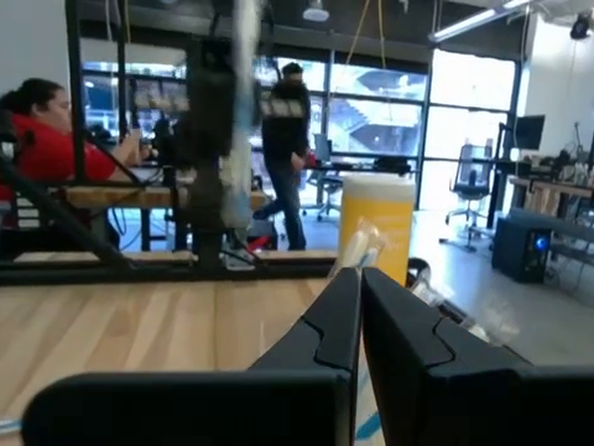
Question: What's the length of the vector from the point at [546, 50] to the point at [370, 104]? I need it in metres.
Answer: 2.1m

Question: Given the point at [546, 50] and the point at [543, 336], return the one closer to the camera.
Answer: the point at [543, 336]

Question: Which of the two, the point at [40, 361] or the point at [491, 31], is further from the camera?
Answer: the point at [491, 31]

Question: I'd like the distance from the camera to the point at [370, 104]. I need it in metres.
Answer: 4.7m

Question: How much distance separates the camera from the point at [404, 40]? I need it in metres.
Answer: 4.5m

